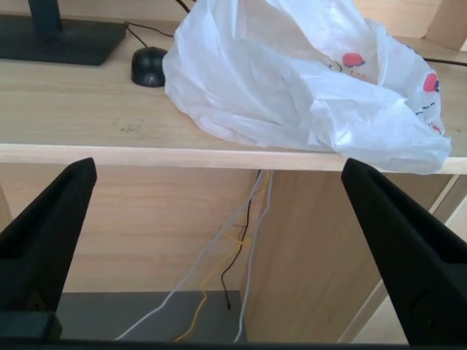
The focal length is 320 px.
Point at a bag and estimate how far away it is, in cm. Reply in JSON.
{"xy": [305, 78], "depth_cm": 19.9}
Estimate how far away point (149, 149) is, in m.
0.264
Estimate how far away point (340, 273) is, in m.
0.500
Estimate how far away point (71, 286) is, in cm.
104.9
